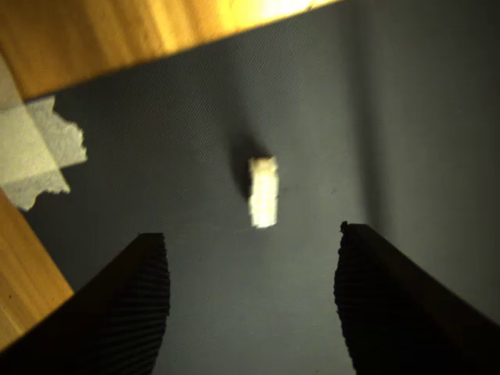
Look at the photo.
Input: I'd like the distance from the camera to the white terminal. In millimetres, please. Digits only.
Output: 241
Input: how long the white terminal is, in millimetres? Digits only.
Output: 37
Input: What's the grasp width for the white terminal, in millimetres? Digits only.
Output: 14
